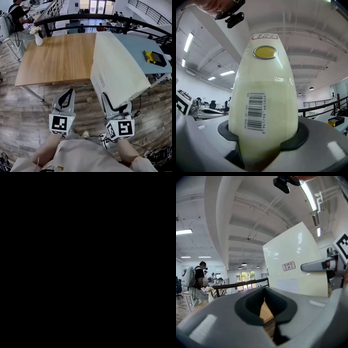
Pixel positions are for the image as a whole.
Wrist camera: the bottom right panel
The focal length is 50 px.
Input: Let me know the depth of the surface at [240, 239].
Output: About 350.7 cm.
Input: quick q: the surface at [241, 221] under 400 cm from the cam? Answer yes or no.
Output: yes
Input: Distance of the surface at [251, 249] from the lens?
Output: Roughly 528.9 cm from the viewpoint.
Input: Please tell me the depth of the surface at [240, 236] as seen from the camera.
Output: Depth: 322.8 cm.
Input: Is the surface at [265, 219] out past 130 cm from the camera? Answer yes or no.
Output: yes
